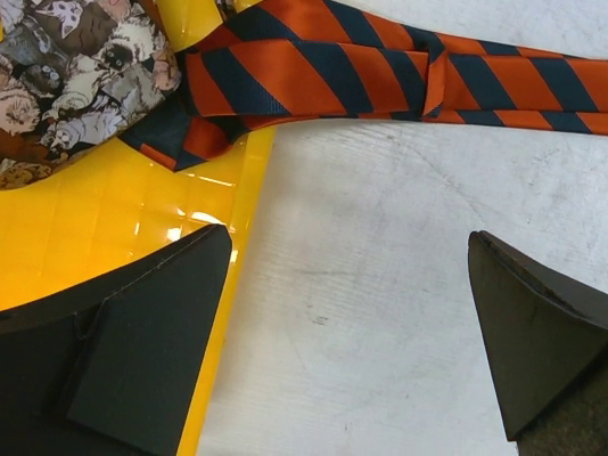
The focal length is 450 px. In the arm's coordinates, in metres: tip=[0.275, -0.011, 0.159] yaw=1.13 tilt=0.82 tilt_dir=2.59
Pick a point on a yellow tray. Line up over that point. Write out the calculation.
Yellow tray: pixel (72, 227)
Going straight down, the gripper lands at: (331, 198)
Offset right in the picture: about -0.162 m
Offset up in the picture: about -0.018 m
Picture right, in the arm's axes = (cos(yaw), sin(yaw)) = (cos(1.13), sin(1.13)) = (0.427, 0.904)
Picture up, in the arm's axes = (-sin(yaw), cos(yaw)) = (-0.904, 0.427)
Move = offset right * picture right + offset up * picture up = -0.162 * (0.427, 0.904) + (-0.018) * (-0.904, 0.427) = (-0.053, -0.154) m
Goal = tip + move = (0.275, -0.011) + (-0.053, -0.154) = (0.222, -0.165) m
Length of the move = sqrt((-0.053)^2 + (-0.154)^2) = 0.163 m
Lined up before the move (within 0.02 m)? 0.163 >= 0.02, so no
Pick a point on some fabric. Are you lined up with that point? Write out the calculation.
Fabric: pixel (297, 57)
Going straight down, the gripper lands at: (331, 198)
Offset right in the picture: about -0.019 m
Offset up in the picture: about 0.076 m
Picture right, in the arm's axes = (cos(yaw), sin(yaw)) = (cos(1.13), sin(1.13)) = (0.427, 0.904)
Picture up, in the arm's axes = (-sin(yaw), cos(yaw)) = (-0.904, 0.427)
Move = offset right * picture right + offset up * picture up = -0.019 * (0.427, 0.904) + 0.076 * (-0.904, 0.427) = (-0.077, 0.015) m
Goal = tip + move = (0.275, -0.011) + (-0.077, 0.015) = (0.198, 0.004) m
Length of the move = sqrt((-0.077)^2 + 0.015^2) = 0.078 m
Lined up (within 0.02 m)? 0.078 >= 0.02, so no
